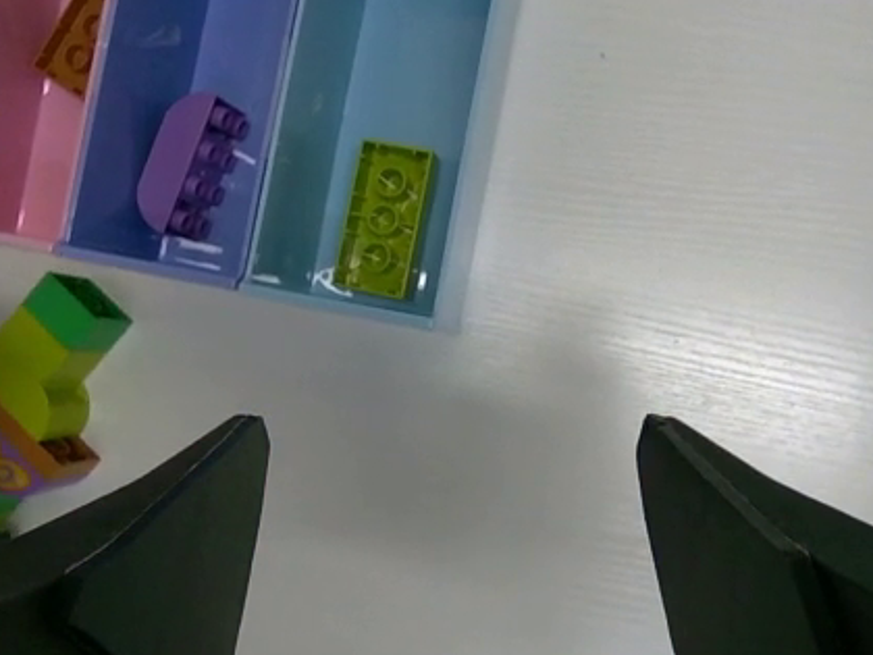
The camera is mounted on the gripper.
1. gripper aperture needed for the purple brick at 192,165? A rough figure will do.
roughly 4 cm
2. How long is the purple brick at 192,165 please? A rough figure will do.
roughly 6 cm
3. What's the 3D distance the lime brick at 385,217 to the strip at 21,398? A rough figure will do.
roughly 18 cm
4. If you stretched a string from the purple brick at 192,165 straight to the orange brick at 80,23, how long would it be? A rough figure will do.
roughly 10 cm
